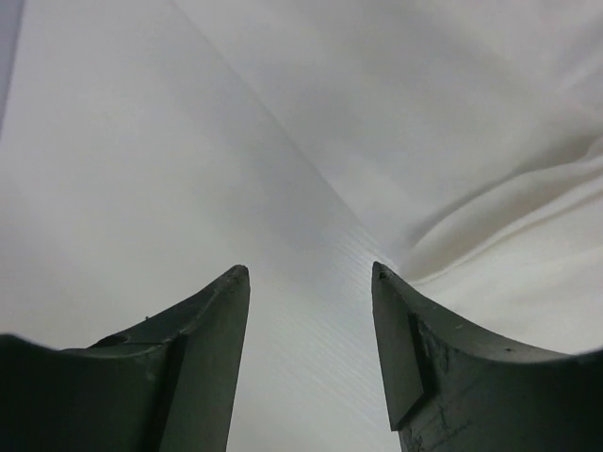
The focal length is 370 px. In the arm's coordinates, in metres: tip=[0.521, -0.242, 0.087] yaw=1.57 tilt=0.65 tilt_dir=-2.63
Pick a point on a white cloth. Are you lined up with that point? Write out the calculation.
White cloth: at (471, 141)
Going straight down, the gripper lands at: (348, 229)
Error right in the image ≈ 0.057 m
Error up in the image ≈ 0.048 m
Image right, in the arm's axes = (cos(yaw), sin(yaw)) = (cos(1.57), sin(1.57)) = (0.001, 1.000)
Image up, in the arm's axes = (-sin(yaw), cos(yaw)) = (-1.000, 0.001)
Move = error right × image right + error up × image up = 0.057 × (0.001, 1.000) + 0.048 × (-1.000, 0.001) = (-0.048, 0.057) m
Goal = tip + move = (0.521, -0.242) + (-0.048, 0.057) = (0.473, -0.185) m
Length of the move = √((-0.048)² + 0.057²) = 0.075 m
Lined up (within 0.02 m)? 0.075 ≥ 0.02, so no
